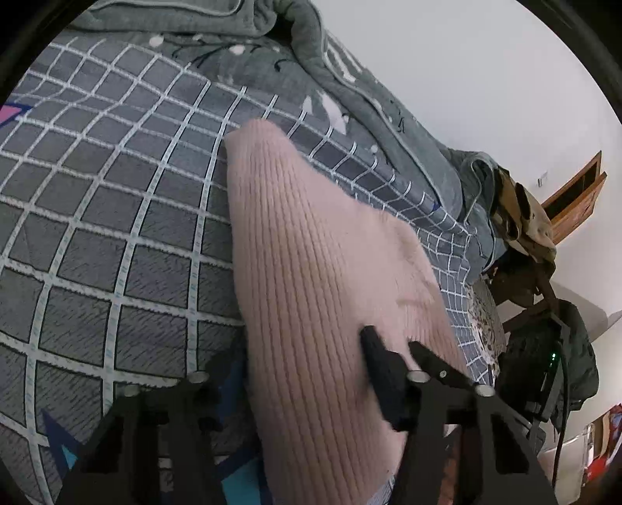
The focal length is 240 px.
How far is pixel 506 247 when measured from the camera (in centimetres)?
61.1

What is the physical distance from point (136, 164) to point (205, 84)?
149 millimetres

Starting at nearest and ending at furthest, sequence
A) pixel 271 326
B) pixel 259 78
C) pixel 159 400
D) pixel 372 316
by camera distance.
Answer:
1. pixel 159 400
2. pixel 271 326
3. pixel 372 316
4. pixel 259 78

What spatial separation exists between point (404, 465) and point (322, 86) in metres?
0.392

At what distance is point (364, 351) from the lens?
109mm

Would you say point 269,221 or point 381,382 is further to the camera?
point 269,221

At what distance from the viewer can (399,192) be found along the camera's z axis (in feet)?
1.197

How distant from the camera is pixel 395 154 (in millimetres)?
363

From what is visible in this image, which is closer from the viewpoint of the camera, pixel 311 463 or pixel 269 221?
pixel 311 463

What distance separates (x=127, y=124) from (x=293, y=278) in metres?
0.201

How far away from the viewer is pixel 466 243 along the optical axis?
0.502 meters

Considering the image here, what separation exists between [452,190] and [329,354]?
0.555m

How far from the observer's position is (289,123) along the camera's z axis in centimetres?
25.9

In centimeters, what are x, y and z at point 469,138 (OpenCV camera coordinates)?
(63.0, -51.4, 67.1)

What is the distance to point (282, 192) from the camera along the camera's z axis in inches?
5.89

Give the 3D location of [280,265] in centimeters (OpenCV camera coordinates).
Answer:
(-1.4, -0.3, 12.4)

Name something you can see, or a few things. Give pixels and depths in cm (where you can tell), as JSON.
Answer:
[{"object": "rumpled grey-green blanket", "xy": [350, 78]}, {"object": "pink knit garment", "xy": [323, 264], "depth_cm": 12.8}, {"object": "grey checked bedspread", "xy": [117, 218], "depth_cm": 10.6}]

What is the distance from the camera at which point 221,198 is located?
17.2cm
